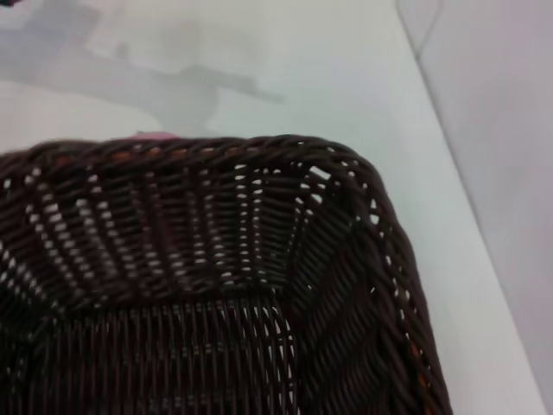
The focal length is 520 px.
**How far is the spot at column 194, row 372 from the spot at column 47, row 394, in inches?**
about 3.0in

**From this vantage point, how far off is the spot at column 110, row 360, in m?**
about 0.292m

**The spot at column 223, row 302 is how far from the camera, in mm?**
about 324mm

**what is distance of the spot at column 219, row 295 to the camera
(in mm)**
about 326mm

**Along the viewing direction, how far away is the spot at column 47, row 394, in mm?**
about 276mm

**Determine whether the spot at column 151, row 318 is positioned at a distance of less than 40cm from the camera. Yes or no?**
yes

